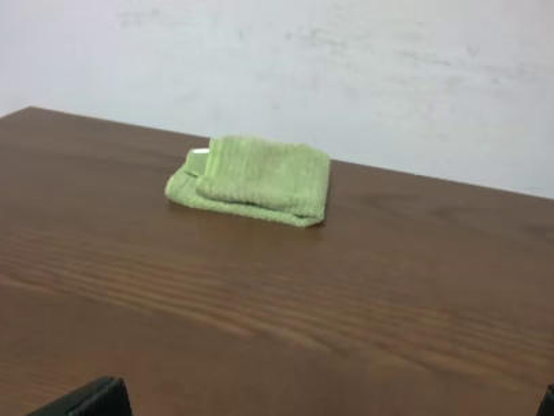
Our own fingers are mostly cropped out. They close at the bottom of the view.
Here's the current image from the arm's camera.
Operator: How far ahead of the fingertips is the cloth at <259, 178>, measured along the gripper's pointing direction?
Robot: 394 mm
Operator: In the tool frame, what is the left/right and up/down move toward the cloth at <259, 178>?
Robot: 78 mm to the left, 74 mm down
